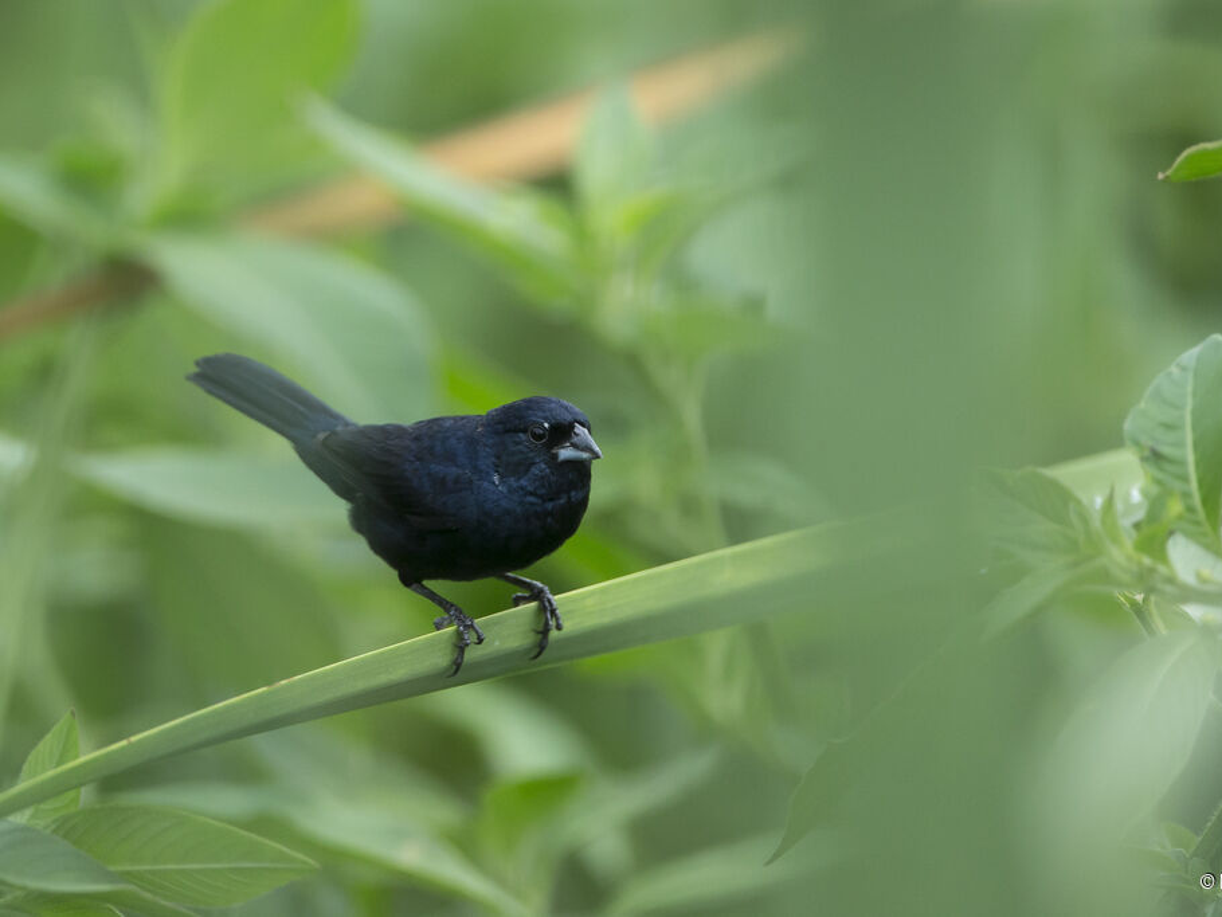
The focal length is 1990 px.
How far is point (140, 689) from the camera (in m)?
0.74
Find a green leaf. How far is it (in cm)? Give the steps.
Location: (309, 316)
Edges: (151, 235), (431, 381)
Apparent size = √((431 − 151)² + (381 − 235)²) = 316 px
Physical size ≈ 10.0 cm
Distance from the camera = focal length × physical size / apparent size = 1990 × 10.0 / 316 = 63.0 cm
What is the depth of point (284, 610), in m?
0.71
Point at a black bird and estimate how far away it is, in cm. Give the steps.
Location: (435, 481)
Edges: (191, 379), (567, 535)
Apparent size = √((567 − 191)² + (535 − 379)²) = 407 px
Physical size ≈ 8.7 cm
Distance from the camera = focal length × physical size / apparent size = 1990 × 8.7 / 407 = 42.5 cm
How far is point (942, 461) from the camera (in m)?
0.23
